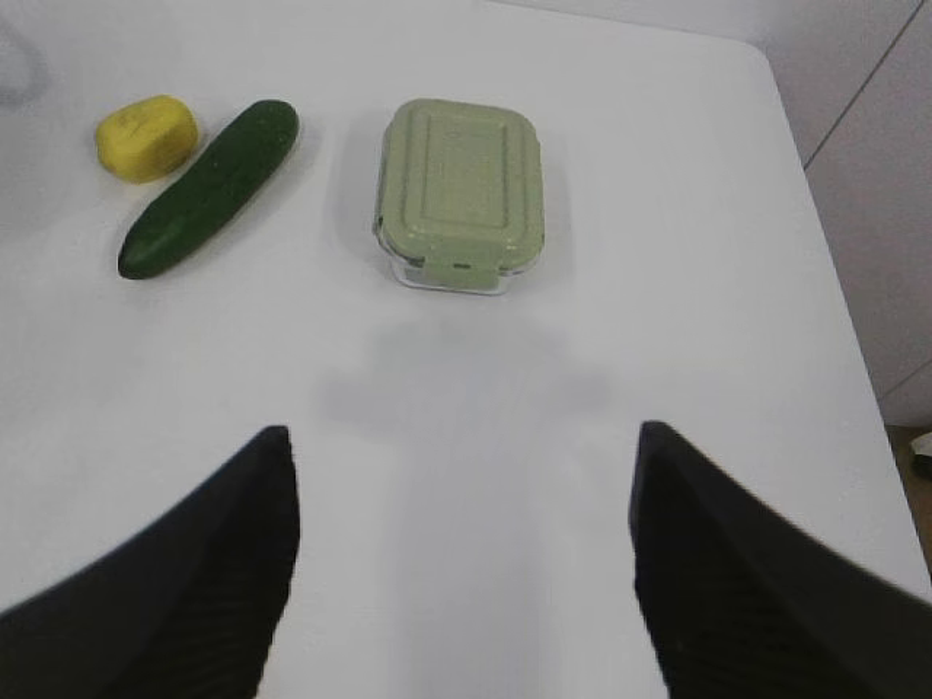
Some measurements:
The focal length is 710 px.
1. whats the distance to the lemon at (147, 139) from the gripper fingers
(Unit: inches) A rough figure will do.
17 inches from the fingertips.
